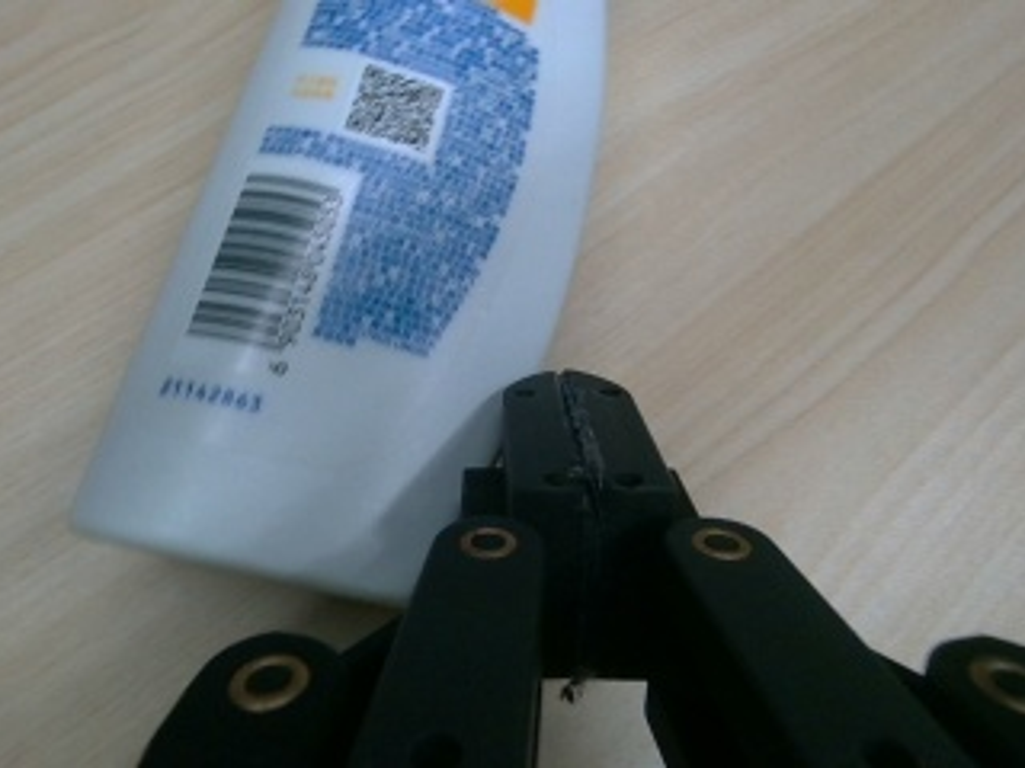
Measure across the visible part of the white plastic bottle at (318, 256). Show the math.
Real span ≈ 5.8 cm
Endpoints: (197, 208), (542, 346)
Apparent span = √((542 − 197)² + (346 − 208)²) = 372 px
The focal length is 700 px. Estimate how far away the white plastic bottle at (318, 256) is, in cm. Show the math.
Depth = focal length × real span ÷ apparent span = 700 × 5.8 ÷ 372 = 10.9 cm
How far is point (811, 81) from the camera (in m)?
0.161
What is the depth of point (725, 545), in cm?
7.3
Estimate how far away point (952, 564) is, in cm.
13.0
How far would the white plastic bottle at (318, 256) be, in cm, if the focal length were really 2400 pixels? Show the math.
Depth = focal length × real span ÷ apparent span = 2400 × 5.8 ÷ 372 = 37.4 cm
